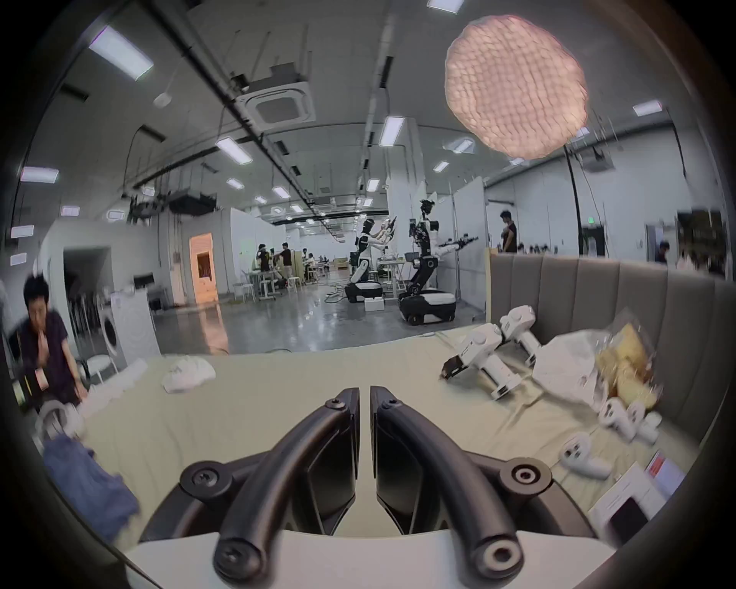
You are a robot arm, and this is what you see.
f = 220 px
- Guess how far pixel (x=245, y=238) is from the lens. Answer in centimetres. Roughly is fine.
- Estimated at 626cm.
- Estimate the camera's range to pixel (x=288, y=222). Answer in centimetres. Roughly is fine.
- Looks like 673cm.
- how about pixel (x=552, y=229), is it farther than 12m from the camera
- nope
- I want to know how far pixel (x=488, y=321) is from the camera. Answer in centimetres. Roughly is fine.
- Looks like 101cm.
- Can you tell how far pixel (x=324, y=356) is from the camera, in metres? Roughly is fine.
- About 0.86m from the camera.
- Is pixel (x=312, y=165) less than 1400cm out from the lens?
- yep
